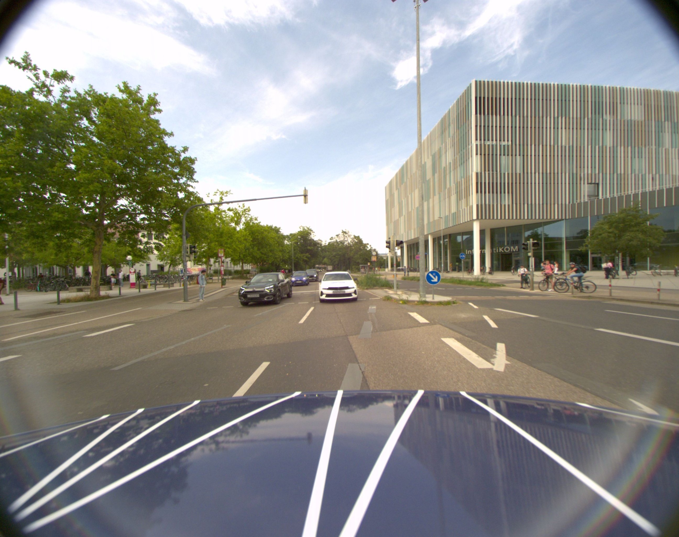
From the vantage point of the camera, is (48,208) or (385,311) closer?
(385,311)

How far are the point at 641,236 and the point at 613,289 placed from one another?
899 centimetres

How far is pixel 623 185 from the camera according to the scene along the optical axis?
36.4m

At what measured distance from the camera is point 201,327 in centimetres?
758

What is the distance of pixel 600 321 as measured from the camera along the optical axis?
6.85 m

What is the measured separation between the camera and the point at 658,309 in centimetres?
872

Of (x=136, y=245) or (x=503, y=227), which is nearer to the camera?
(x=136, y=245)

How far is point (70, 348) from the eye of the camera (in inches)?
230

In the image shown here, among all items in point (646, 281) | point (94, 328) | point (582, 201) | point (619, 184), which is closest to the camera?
point (94, 328)

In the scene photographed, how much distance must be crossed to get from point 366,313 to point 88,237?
1975 cm

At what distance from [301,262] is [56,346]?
5646 centimetres

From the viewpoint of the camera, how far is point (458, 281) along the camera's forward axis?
878 inches

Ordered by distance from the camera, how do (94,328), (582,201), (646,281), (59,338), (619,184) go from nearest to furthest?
1. (59,338)
2. (94,328)
3. (646,281)
4. (582,201)
5. (619,184)

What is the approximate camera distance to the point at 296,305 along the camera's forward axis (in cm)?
1153

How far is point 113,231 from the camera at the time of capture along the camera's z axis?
52.4ft

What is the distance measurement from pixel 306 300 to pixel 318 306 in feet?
9.32

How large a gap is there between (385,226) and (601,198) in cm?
5028

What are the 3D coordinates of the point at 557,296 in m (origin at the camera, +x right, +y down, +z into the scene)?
(11.51, 1.35, 12.64)

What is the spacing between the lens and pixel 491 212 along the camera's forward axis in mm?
34442

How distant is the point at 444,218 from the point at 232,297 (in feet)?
126

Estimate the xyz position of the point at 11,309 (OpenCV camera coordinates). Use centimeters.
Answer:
(-1658, 191, 1201)

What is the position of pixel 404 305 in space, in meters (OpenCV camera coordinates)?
(2.57, 1.40, 9.65)
